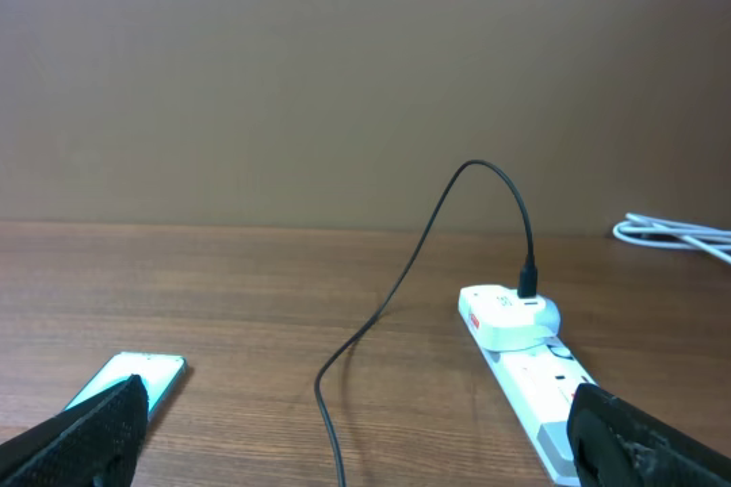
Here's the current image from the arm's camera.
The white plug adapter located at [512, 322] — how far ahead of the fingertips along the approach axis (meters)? 0.216
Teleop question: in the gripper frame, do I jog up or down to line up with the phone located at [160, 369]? down
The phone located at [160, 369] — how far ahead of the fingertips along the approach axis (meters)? 0.212
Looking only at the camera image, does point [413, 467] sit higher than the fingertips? no
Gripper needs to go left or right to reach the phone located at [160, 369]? left
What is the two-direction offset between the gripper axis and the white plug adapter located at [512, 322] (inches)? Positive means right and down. [4.7, 5.1]
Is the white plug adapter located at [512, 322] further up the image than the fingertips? yes
